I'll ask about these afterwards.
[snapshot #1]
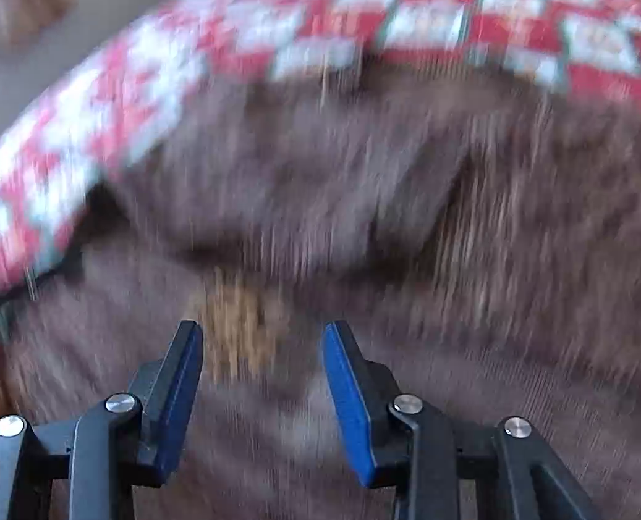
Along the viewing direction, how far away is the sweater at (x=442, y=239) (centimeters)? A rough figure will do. Maybe 16 centimeters.
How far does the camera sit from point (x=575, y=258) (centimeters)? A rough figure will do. The depth is 13 centimeters.
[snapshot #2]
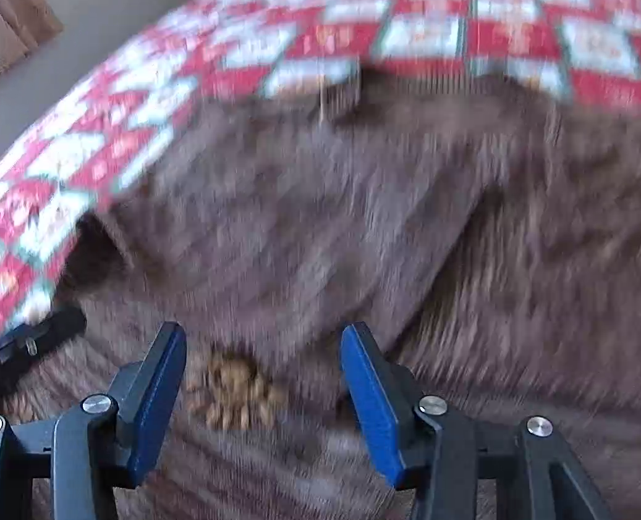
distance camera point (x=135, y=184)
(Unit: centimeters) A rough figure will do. I'd estimate 26 centimeters.
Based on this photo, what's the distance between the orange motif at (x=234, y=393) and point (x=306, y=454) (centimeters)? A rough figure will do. My estimate is 4 centimeters.
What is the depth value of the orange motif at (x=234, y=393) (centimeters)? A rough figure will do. The orange motif at (x=234, y=393) sits about 14 centimeters away.
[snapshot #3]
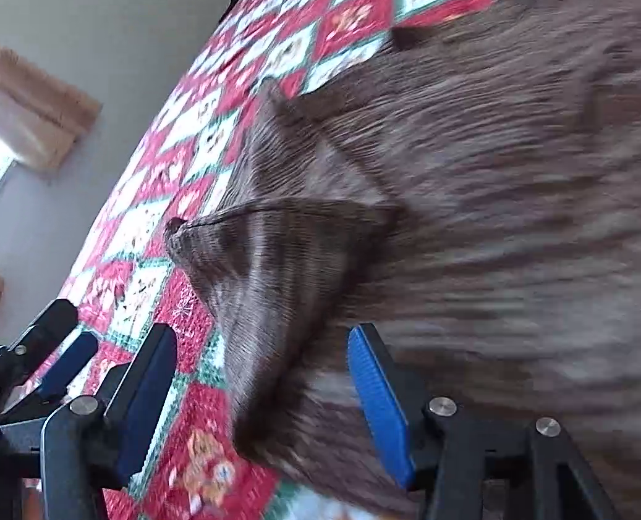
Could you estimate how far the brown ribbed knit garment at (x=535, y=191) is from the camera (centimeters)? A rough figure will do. Roughly 13 centimeters from the viewpoint.
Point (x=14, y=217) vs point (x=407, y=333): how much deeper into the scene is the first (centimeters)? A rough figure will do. My estimate is 93 centimeters.
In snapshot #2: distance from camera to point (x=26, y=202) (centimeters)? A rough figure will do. Somewhere near 33 centimeters.
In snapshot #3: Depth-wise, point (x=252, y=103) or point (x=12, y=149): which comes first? Point (x=252, y=103) is nearer the lens.
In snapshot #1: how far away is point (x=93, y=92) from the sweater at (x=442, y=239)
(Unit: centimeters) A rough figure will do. They're about 57 centimeters apart.
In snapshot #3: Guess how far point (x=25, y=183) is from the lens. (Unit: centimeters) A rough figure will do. Roughly 109 centimeters.
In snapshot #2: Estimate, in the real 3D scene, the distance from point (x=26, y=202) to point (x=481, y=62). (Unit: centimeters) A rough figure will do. It's about 47 centimeters.
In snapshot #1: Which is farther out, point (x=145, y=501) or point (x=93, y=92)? I think point (x=93, y=92).
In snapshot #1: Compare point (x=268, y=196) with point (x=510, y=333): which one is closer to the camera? It's point (x=510, y=333).
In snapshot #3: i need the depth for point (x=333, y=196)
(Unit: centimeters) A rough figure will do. It's about 19 centimeters away.
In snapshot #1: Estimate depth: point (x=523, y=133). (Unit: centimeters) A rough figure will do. Roughly 19 centimeters.
